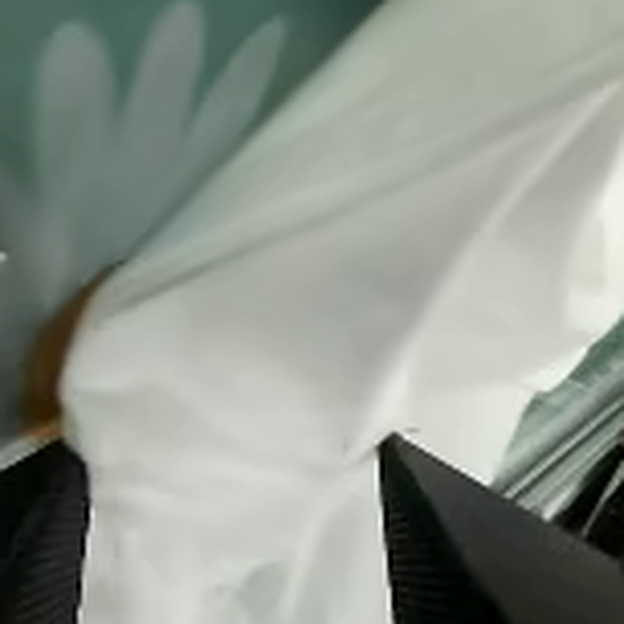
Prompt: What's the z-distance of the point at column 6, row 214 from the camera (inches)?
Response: Roughly 5.2 inches

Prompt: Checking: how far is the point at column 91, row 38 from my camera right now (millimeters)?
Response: Roughly 127 millimeters

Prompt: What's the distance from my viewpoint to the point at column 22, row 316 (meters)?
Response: Roughly 0.145 meters

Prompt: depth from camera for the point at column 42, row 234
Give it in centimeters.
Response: Roughly 13.9 centimeters

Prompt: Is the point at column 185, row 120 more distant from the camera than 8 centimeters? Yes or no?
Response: Yes

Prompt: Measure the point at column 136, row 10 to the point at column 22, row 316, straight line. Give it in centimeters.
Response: Roughly 4.8 centimeters

